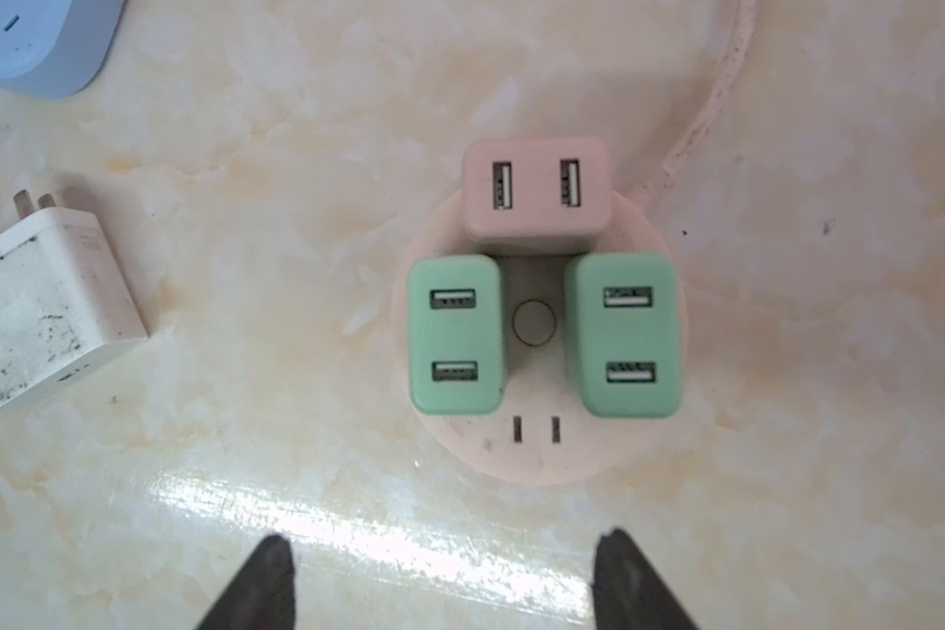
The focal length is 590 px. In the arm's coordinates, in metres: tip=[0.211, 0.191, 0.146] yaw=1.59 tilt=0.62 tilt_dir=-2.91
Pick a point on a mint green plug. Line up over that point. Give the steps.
Mint green plug: pixel (454, 332)
Going straight down, the gripper lands at: (485, 441)
Offset right in the image: about -0.004 m
Offset up in the image: about 0.035 m
Image right, in the arm's axes = (cos(yaw), sin(yaw)) = (cos(1.59), sin(1.59)) = (-0.019, 1.000)
Image up, in the arm's axes = (-sin(yaw), cos(yaw)) = (-1.000, -0.019)
Move = offset right * image right + offset up * image up = -0.004 * (-0.019, 1.000) + 0.035 * (-1.000, -0.019) = (-0.035, -0.005) m
Target = tip + move = (0.211, 0.191) + (-0.035, -0.005) = (0.176, 0.186) m
Length of the move = sqrt((-0.035)^2 + (-0.005)^2) = 0.035 m
Lined up before moving (within 0.02 m)? 0.035 >= 0.02, so no
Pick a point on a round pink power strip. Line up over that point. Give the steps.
Round pink power strip: pixel (530, 458)
Going straight down, the gripper lands at: (485, 441)
Offset right in the image: about 0.015 m
Offset up in the image: about -0.004 m
Image right, in the arm's axes = (cos(yaw), sin(yaw)) = (cos(1.59), sin(1.59)) = (-0.019, 1.000)
Image up, in the arm's axes = (-sin(yaw), cos(yaw)) = (-1.000, -0.019)
Move = offset right * image right + offset up * image up = 0.015 * (-0.019, 1.000) + (-0.004) * (-1.000, -0.019) = (0.004, 0.015) m
Target = tip + move = (0.211, 0.191) + (0.004, 0.015) = (0.215, 0.206) m
Length of the move = sqrt(0.004^2 + 0.015^2) = 0.016 m
Lined up before moving (within 0.02 m)? 0.016 < 0.02, so yes
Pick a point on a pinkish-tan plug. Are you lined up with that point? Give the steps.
Pinkish-tan plug: pixel (539, 186)
Going straight down, the gripper lands at: (485, 441)
Offset right in the image: about 0.018 m
Offset up in the image: about 0.072 m
Image right, in the arm's axes = (cos(yaw), sin(yaw)) = (cos(1.59), sin(1.59)) = (-0.019, 1.000)
Image up, in the arm's axes = (-sin(yaw), cos(yaw)) = (-1.000, -0.019)
Move = offset right * image right + offset up * image up = 0.018 * (-0.019, 1.000) + 0.072 * (-1.000, -0.019) = (-0.072, 0.017) m
Target = tip + move = (0.211, 0.191) + (-0.072, 0.017) = (0.139, 0.208) m
Length of the move = sqrt((-0.072)^2 + 0.017^2) = 0.074 m
Lined up (within 0.02 m)? 0.074 >= 0.02, so no
